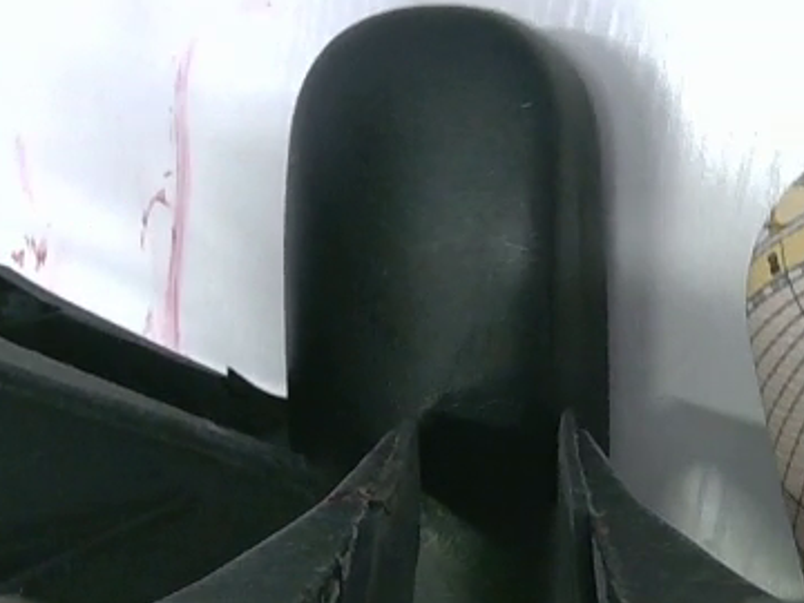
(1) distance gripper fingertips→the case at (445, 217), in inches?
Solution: 1.6 in
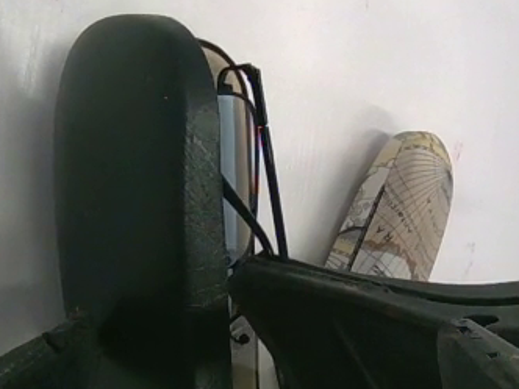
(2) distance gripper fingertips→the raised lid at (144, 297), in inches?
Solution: 1.2 in
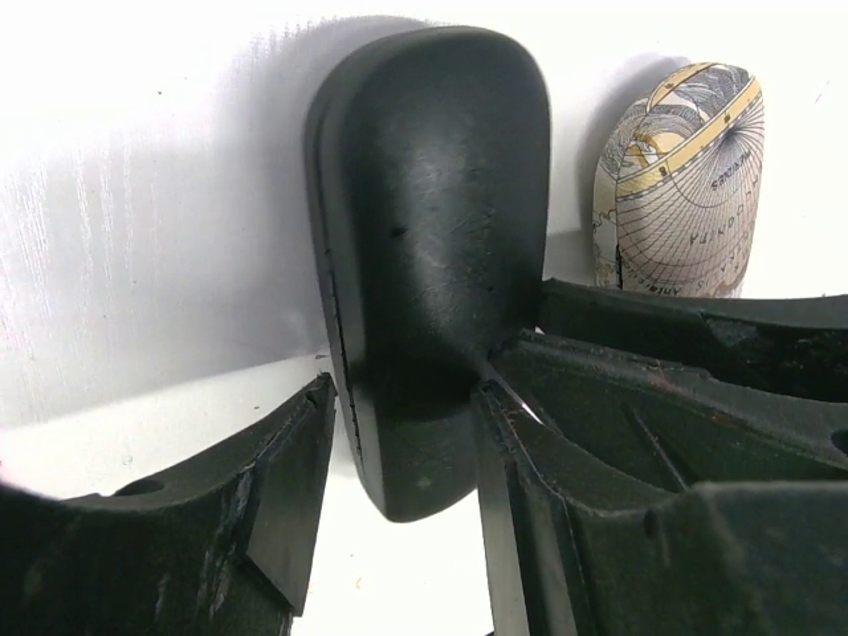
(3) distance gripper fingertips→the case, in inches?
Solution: 1.8 in
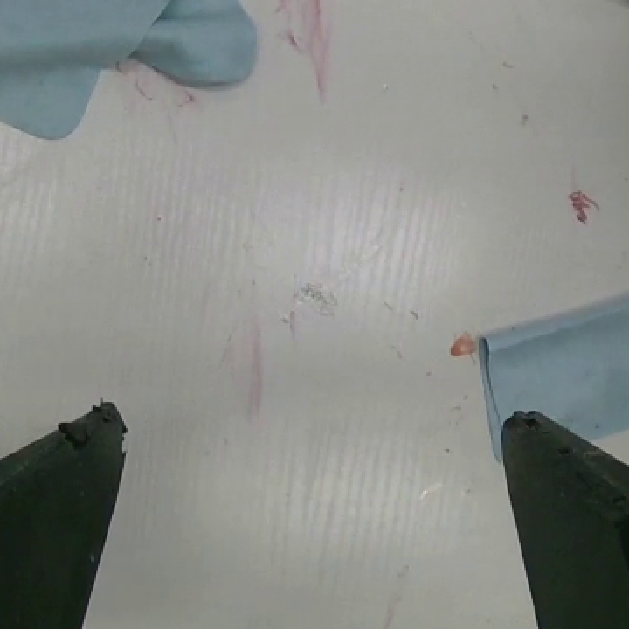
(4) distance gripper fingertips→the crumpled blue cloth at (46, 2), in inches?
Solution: 7.2 in
